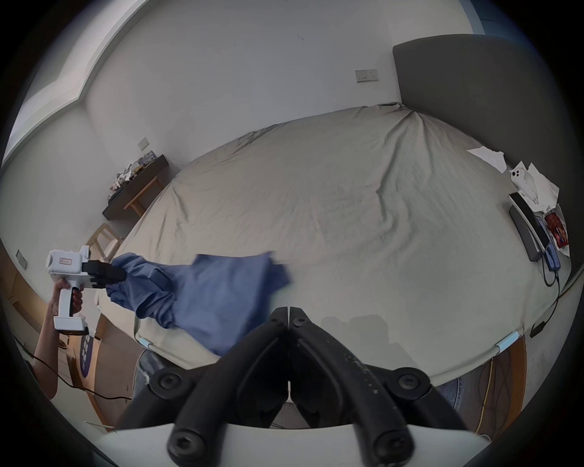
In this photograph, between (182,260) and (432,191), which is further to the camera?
(182,260)

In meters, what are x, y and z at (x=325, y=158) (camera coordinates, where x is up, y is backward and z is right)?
(0.247, -0.528, 0.108)

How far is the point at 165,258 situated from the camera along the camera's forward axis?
0.44 m

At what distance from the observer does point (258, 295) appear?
0.821 ft

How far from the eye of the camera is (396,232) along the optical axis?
0.887 ft

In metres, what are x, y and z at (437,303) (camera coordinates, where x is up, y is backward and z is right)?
(-0.097, -0.171, 0.201)

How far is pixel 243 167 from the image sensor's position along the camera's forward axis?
706 millimetres

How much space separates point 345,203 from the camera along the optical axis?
1.174 ft

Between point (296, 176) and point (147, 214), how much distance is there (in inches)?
40.93

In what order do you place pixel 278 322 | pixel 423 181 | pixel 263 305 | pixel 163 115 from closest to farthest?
pixel 278 322, pixel 263 305, pixel 423 181, pixel 163 115

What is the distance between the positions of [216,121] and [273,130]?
0.56 metres

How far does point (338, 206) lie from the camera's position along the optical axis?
1.175ft

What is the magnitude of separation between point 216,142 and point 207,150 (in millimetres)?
132

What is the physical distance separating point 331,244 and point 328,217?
0.227ft

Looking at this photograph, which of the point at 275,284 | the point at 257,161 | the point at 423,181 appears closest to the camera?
the point at 275,284

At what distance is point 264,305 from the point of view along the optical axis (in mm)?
255

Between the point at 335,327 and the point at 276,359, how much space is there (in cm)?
16.2

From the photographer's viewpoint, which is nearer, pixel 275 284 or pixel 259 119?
pixel 275 284

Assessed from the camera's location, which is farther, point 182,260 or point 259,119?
point 259,119

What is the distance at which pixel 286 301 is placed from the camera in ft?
0.83

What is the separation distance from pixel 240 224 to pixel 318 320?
0.30 meters

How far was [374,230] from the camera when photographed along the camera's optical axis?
0.29 metres

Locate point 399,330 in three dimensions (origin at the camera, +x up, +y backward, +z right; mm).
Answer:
(-124, -172, 139)
